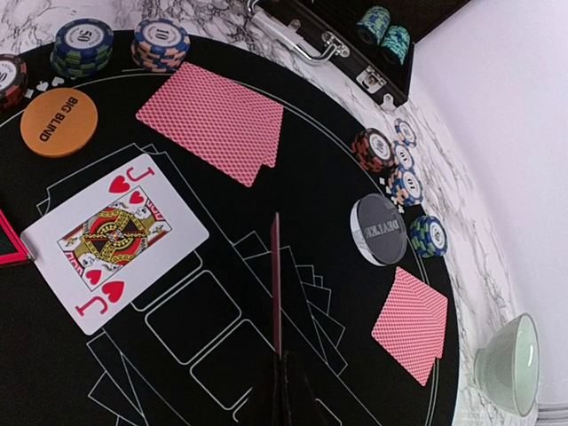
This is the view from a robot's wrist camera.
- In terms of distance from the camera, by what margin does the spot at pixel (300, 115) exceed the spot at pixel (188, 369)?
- 0.108 m
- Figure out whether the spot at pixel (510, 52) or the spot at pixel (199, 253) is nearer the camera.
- The spot at pixel (199, 253)
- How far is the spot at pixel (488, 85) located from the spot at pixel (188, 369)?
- 0.521 m
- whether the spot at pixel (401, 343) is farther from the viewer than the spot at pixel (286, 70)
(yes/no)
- No
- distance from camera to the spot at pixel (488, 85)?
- 0.371 m
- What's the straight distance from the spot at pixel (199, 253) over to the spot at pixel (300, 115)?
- 0.146 m
